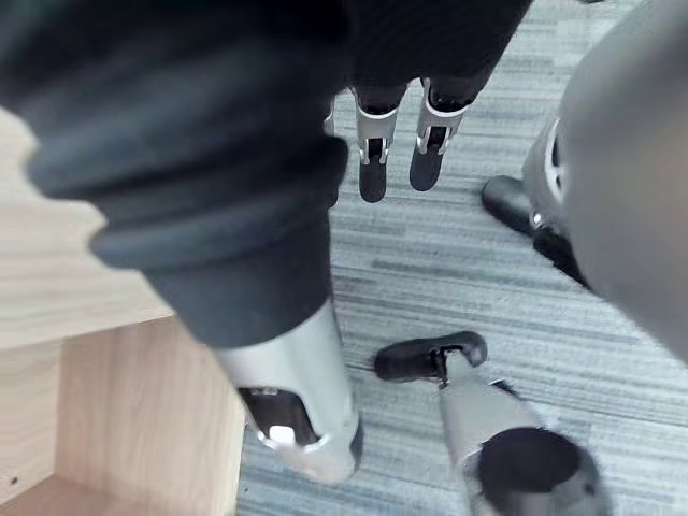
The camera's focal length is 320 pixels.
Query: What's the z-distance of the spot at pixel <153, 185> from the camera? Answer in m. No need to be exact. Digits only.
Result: 0.09
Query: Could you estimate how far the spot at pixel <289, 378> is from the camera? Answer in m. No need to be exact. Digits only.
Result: 0.14
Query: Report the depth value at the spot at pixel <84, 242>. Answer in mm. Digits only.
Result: 234
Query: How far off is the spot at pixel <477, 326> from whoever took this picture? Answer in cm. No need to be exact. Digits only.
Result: 55
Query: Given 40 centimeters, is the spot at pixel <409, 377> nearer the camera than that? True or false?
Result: False.
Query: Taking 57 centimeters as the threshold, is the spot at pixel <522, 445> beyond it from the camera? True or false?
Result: False.
